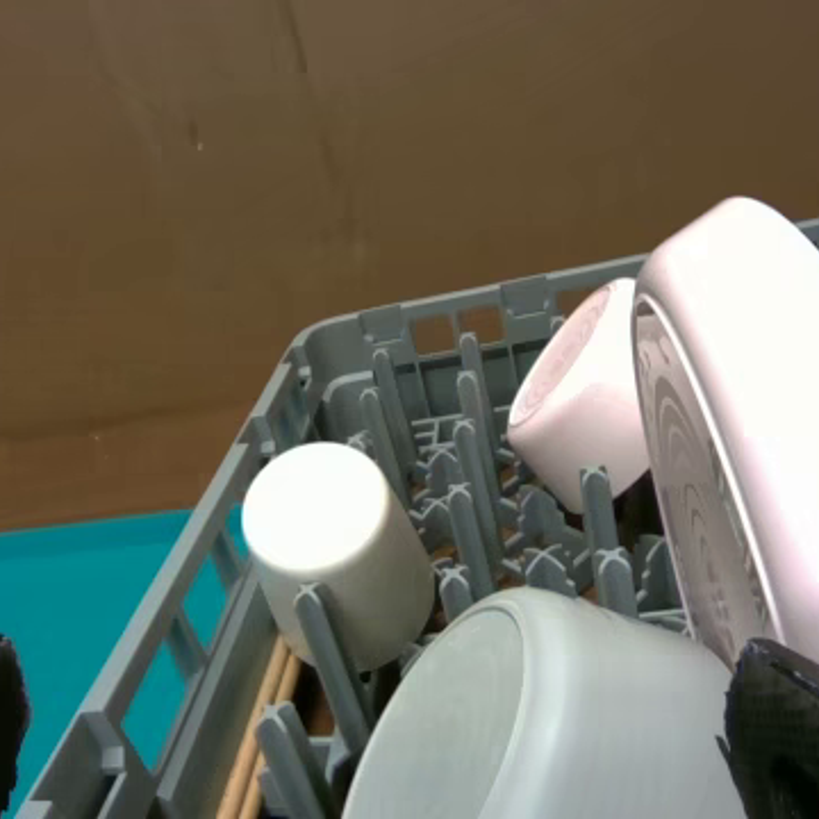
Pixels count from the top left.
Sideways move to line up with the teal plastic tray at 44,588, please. left by 21.6 cm
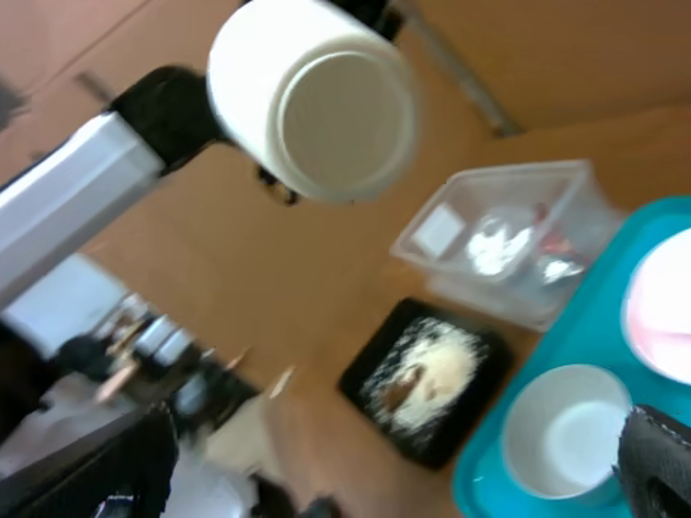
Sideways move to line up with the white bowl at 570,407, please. right by 16.3 cm
